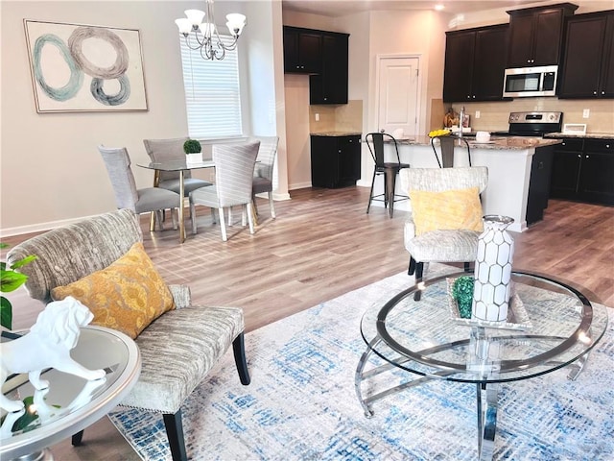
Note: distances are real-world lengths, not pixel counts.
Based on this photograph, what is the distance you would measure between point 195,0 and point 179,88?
114 cm

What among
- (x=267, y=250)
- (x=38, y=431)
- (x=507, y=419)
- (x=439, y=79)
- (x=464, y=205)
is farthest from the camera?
(x=439, y=79)

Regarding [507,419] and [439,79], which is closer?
[507,419]

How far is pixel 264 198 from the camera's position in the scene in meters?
6.88

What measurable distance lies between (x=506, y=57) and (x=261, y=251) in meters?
5.07

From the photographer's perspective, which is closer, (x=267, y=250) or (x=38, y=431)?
(x=38, y=431)

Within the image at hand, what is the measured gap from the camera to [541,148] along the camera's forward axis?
4.85 m

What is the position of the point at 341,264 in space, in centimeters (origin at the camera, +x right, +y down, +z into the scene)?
(30, 30, 388)

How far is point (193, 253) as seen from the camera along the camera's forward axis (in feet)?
14.1

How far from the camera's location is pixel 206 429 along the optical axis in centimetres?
187

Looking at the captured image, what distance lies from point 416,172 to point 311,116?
4.57m

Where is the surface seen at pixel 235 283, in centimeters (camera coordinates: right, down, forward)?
(-56, 42, 351)

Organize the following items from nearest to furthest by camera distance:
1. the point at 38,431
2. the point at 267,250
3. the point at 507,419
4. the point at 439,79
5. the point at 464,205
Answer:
the point at 38,431 → the point at 507,419 → the point at 464,205 → the point at 267,250 → the point at 439,79

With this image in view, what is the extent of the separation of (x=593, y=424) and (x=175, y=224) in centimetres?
445

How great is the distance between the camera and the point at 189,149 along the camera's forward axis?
4.70 m

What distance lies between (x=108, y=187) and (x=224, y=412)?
4387 mm

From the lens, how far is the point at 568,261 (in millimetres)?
3838

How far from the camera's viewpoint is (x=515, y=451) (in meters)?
1.71

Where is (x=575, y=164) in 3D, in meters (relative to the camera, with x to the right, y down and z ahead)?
(3.63, -0.89, 6.04)

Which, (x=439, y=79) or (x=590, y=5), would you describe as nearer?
(x=590, y=5)

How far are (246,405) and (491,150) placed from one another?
12.9 feet

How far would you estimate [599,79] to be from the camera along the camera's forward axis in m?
5.89

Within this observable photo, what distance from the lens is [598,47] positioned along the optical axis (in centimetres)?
582
